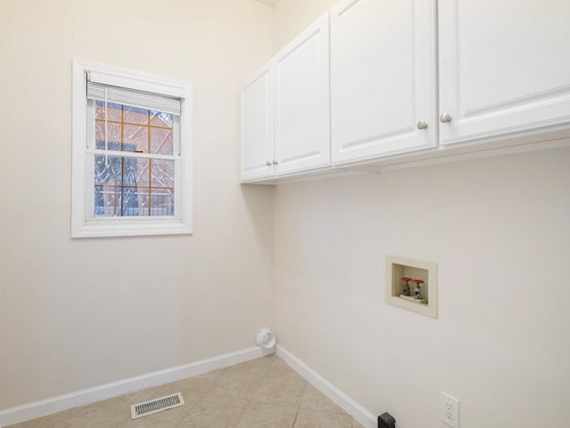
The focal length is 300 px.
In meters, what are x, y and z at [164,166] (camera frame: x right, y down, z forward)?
(-0.89, -0.35, 2.19)

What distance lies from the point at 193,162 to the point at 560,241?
203 cm

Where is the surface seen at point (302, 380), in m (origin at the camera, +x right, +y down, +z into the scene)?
(0.12, 1.18, 2.13)

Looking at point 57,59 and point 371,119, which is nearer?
point 371,119

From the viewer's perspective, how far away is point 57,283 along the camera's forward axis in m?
1.77

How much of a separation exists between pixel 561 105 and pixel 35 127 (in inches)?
93.2

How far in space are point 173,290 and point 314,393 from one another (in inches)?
46.6

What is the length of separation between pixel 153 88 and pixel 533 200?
2192 millimetres

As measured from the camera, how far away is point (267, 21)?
256cm

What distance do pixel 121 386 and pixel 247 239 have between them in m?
1.31

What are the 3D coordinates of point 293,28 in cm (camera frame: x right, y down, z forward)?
(6, -143, 232)

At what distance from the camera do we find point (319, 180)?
2.05 m

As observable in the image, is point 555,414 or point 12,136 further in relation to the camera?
point 12,136

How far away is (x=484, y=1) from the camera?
92 cm

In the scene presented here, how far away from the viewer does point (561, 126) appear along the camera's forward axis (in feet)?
2.66

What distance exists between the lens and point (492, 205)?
3.89 ft

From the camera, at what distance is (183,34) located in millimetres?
2164

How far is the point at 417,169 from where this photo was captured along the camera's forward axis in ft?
4.79

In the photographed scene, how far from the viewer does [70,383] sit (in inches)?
71.2

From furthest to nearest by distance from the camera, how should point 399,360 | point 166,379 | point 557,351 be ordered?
point 166,379
point 399,360
point 557,351

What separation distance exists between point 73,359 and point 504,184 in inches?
96.8

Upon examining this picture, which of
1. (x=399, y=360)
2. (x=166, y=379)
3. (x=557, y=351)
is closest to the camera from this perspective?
(x=557, y=351)

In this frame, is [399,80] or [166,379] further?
[166,379]
